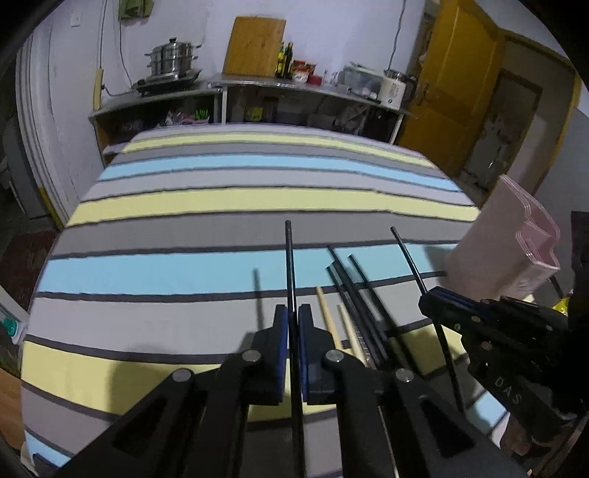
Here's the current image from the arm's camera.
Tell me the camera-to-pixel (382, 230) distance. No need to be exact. 26cm
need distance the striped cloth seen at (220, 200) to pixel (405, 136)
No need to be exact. 147cm
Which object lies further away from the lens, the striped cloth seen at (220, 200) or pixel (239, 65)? Pixel (239, 65)
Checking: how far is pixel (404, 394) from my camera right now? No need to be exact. 5cm
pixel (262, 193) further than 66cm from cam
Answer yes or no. No
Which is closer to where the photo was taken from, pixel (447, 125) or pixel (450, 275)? Pixel (450, 275)
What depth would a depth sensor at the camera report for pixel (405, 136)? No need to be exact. 123cm
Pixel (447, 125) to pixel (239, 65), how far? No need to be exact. 148cm
